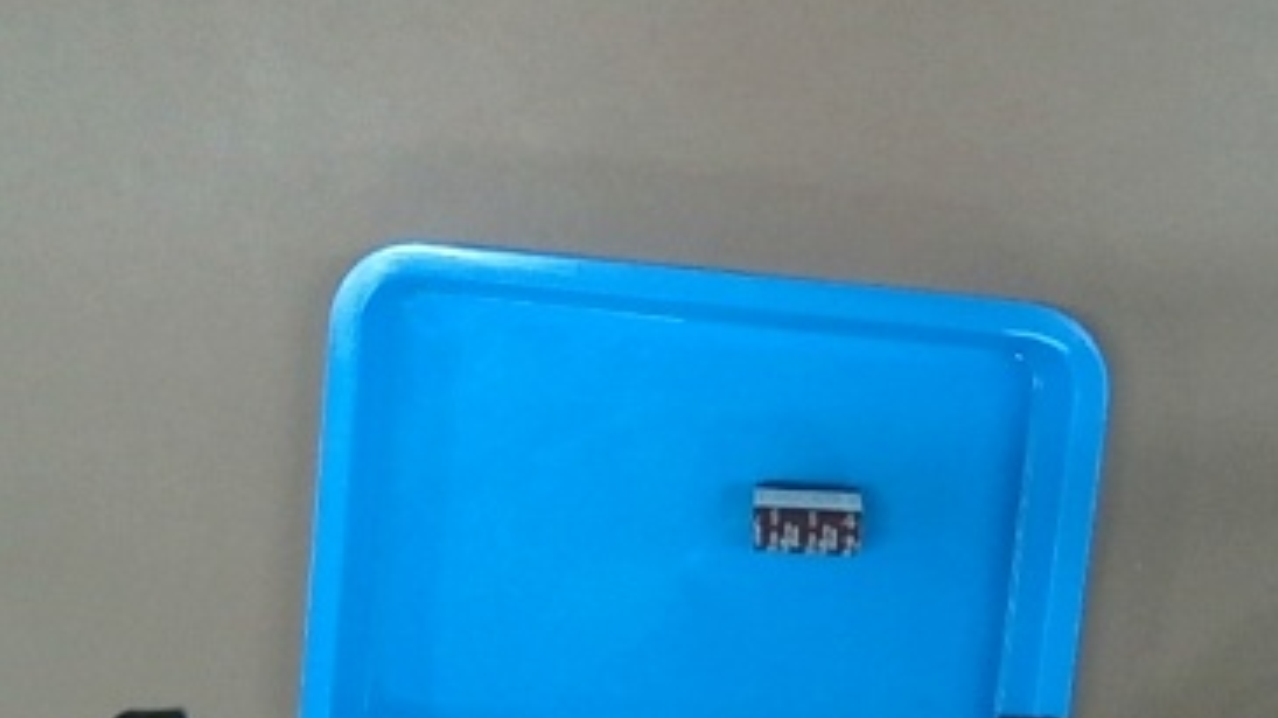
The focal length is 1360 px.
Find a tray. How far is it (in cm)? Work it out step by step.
Pixel: (362, 544)
Edge pixels: (314, 533), (1084, 613)
Apparent size = sqrt((1084 - 314)^2 + (613 - 533)^2) = 774 px
Physical size: about 33.6 cm
Distance = focal length * physical size / apparent size = 1360 * 33.6 / 774 = 59.0 cm
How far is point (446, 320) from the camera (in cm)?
60.9
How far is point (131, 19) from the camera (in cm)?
60.8
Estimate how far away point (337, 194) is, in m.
0.610
